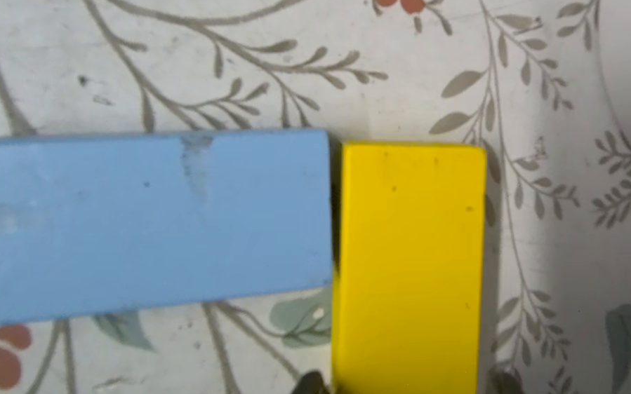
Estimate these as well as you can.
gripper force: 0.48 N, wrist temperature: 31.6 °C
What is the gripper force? The gripper force is 0.48 N.
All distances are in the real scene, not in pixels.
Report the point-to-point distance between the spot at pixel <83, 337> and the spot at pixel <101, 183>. around 35 millimeters
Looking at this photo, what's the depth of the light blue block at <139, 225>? around 91 millimeters
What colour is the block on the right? Bright yellow
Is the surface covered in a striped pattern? No, the surface has a pattern of leaves and branches, not stripes.
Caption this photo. A light blue block and a yellow block sit side by side on a leafy patterned surface.
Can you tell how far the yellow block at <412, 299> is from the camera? around 97 millimeters
